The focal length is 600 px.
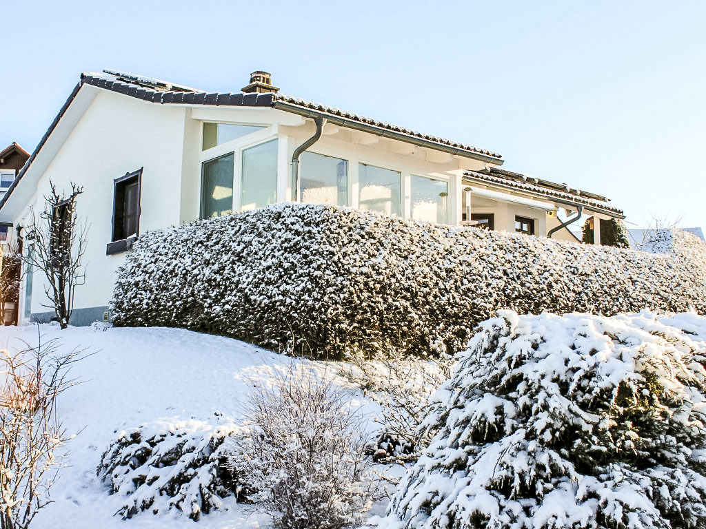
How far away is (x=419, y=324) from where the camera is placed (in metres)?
9.27

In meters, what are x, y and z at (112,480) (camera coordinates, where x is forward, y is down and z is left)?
(5.38, 1.93, 2.15)

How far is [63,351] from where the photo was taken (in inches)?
342

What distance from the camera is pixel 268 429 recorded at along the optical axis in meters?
4.73

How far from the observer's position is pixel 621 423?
8.93 ft

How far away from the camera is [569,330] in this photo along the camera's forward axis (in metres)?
3.01

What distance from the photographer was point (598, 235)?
70.8 feet

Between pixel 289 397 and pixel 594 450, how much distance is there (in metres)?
2.81

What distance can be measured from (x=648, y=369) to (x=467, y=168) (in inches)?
469

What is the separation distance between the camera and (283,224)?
896cm

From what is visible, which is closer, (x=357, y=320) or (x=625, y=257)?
(x=357, y=320)

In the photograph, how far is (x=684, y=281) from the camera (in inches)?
599

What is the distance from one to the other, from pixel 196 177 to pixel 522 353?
428 inches

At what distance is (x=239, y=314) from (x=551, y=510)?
22.9ft

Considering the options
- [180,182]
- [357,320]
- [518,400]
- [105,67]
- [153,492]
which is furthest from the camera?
[105,67]

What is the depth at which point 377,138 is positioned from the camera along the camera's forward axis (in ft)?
39.4

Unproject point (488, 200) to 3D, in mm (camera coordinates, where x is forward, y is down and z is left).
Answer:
(19219, -2031, -4314)

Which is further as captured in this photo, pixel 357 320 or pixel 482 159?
pixel 482 159

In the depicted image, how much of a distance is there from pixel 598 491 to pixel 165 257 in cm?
949

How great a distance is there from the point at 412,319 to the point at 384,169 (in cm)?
463

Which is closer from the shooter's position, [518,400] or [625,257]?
[518,400]

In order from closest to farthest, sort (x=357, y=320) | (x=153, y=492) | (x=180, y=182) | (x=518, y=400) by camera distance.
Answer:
(x=518, y=400) → (x=153, y=492) → (x=357, y=320) → (x=180, y=182)

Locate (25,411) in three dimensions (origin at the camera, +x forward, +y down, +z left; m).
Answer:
(5.54, 1.35, 3.00)
